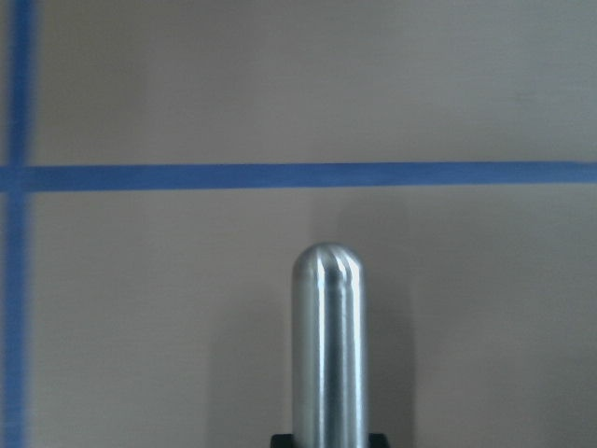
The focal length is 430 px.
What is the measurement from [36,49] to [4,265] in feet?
0.272

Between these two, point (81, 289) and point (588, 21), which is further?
point (588, 21)

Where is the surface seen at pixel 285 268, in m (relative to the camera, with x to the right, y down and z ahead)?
(-0.005, 0.017, 0.176)

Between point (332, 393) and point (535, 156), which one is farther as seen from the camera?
point (535, 156)

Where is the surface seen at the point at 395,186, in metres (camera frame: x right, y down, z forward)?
(0.040, -0.017, 0.180)

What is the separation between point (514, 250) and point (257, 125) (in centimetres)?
12.1

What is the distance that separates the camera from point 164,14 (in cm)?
17.0

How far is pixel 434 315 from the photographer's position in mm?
183

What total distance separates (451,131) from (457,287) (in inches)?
2.61

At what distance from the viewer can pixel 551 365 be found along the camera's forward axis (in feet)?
0.619

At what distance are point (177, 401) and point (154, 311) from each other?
0.037 metres

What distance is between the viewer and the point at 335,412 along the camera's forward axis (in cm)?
15.8

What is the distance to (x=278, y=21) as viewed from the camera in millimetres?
175

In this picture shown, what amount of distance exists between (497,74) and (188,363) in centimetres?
17.5

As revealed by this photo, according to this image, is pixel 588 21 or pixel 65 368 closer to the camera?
pixel 65 368

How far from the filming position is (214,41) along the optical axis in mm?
172

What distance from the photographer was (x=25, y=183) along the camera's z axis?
0.165 m

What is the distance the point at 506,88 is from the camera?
185 millimetres

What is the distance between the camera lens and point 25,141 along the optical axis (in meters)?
0.165

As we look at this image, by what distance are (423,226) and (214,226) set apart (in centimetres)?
8.7

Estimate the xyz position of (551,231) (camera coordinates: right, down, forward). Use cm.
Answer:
(11.0, 0.2, 18.8)
